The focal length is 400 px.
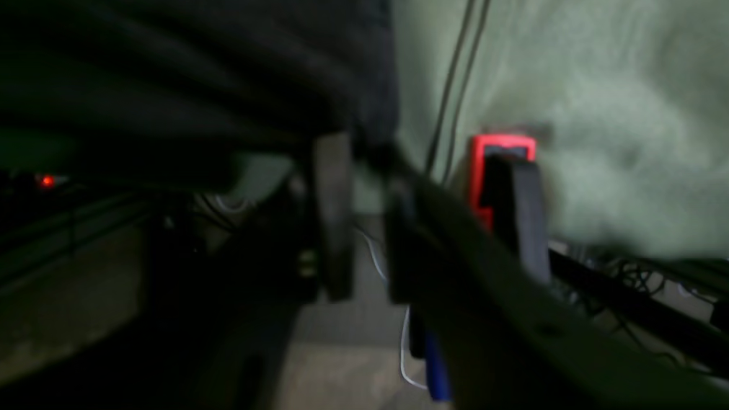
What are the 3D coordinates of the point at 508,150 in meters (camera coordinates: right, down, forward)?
(0.066, -0.025, 0.180)

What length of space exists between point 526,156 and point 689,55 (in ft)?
0.319

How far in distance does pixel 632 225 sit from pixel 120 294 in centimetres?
94.8

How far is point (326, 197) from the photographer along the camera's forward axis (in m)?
0.098

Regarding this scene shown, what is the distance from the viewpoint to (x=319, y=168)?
10.0 centimetres

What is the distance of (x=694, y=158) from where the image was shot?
0.642 ft

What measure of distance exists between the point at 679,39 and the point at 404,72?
0.136 m

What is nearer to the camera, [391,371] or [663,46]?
[663,46]

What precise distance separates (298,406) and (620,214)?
0.981 metres

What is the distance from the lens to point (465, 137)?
0.180m

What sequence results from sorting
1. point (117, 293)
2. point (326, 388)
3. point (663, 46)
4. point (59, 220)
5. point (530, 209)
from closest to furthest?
point (530, 209), point (663, 46), point (59, 220), point (117, 293), point (326, 388)

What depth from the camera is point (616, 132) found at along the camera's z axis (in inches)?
7.40

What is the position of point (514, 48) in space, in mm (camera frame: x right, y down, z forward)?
(67, -70, 176)

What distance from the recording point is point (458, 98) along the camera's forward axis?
0.579 feet

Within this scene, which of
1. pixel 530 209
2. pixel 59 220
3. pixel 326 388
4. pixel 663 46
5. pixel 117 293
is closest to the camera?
pixel 530 209

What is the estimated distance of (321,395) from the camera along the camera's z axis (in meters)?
0.996

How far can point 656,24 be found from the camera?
18.3 centimetres

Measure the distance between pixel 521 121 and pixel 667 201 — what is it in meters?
0.090

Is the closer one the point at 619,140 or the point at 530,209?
the point at 530,209

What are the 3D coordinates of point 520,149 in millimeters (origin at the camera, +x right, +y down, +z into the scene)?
(72, -26, 181)

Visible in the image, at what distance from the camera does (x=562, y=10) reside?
17.6 cm

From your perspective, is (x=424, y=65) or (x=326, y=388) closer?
(x=424, y=65)

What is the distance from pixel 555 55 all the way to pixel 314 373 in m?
0.964
